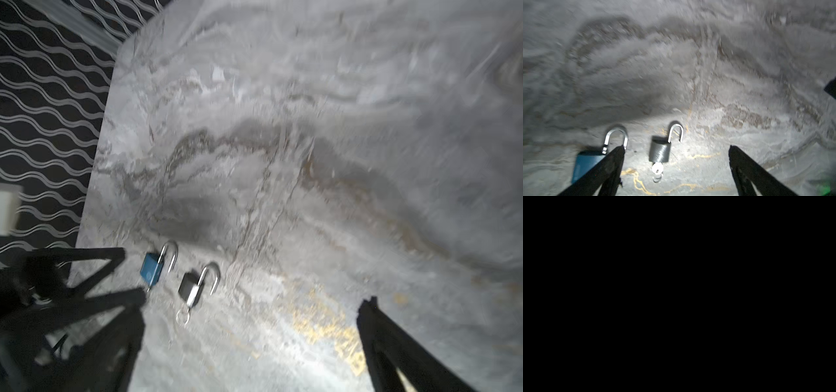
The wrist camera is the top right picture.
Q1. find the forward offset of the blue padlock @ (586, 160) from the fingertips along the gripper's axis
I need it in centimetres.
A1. ~3.3 centimetres

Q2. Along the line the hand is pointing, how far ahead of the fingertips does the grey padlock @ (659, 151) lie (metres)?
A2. ~0.060 metres

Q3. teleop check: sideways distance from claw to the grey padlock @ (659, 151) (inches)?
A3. Left 1.0 inches

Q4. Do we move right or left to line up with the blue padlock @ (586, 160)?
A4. Left

